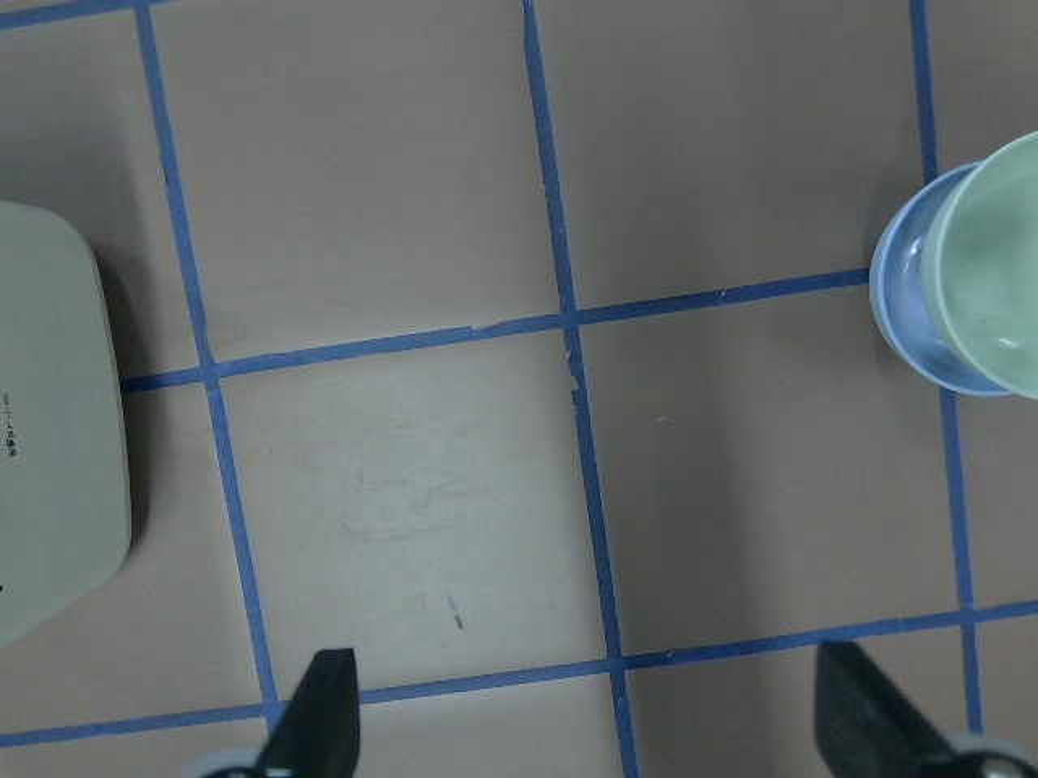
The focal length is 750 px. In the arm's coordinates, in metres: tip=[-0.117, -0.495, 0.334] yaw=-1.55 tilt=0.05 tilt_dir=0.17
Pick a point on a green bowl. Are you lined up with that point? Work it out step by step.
Green bowl: pixel (978, 268)
Spot straight below the gripper: (550, 446)
Offset right in the picture: about 0.238 m
Offset up in the picture: about 0.105 m
Picture right, in the arm's axes = (cos(yaw), sin(yaw)) = (cos(-1.55), sin(-1.55)) = (0.021, -1.000)
Picture up, in the arm's axes = (-sin(yaw), cos(yaw)) = (1.000, 0.021)
Move = offset right * picture right + offset up * picture up = 0.238 * (0.021, -1.000) + 0.105 * (1.000, 0.021) = (0.110, -0.236) m
New position = tip + move = (-0.117, -0.495) + (0.110, -0.236) = (-0.007, -0.731) m
Distance to move = sqrt(0.110^2 + (-0.236)^2) = 0.260 m
Lined up (within 0.02 m)? 0.260 >= 0.02, so no
